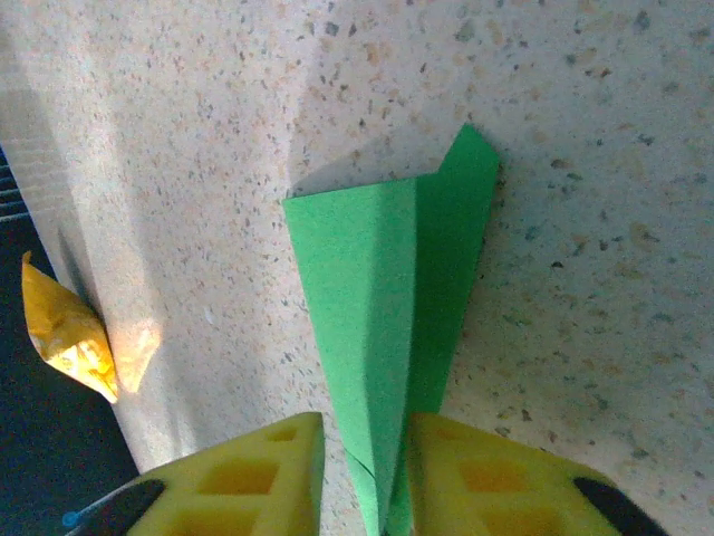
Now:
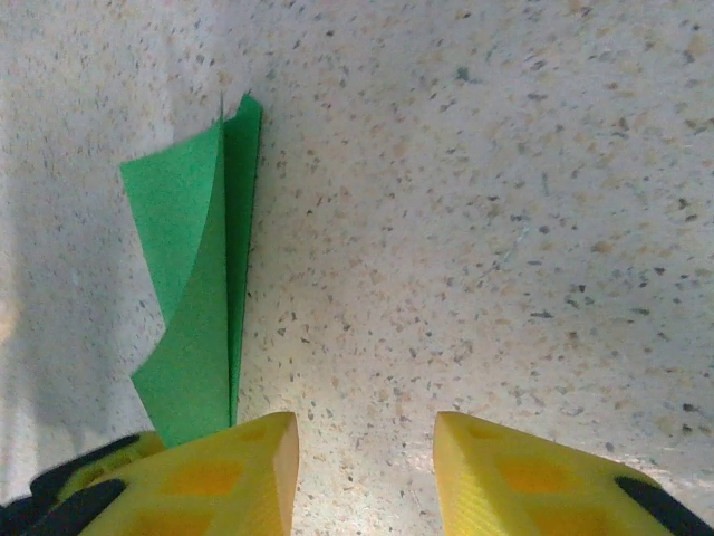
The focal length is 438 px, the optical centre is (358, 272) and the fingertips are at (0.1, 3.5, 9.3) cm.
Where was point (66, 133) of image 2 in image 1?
[175, 155]
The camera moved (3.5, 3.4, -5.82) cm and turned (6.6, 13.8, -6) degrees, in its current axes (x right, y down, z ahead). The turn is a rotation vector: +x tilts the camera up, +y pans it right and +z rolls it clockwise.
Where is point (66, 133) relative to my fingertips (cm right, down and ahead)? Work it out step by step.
Same point in image 1: (175, 155)
Lens distortion: small
With the camera's turn undone = (175, 155) rotated by (-6.6, -13.8, 6) degrees = (55, 169)
Parallax in y = 169 − 133 = 36 px
Pixels from centre = 169 − 272 = -103 px
Depth = (focal length × move down − pixels from centre × move ahead) / parallax = (438 × 3.4 − (-103) × (-5.82)) / 36 = (1489.2 − 599.46) / 36 = 889.74 / 36 = 24.7 cm
Right of the camera ≈ -16.7 cm
Down from the camera ≈ -8.0 cm
Offset = (right, down, depth) − fingertips = (-16.7, -8.0, 24.7) − (0.1, 3.5, 9.3) = (-16.8, -11.5, 15.4) cm
Between the fingers? no
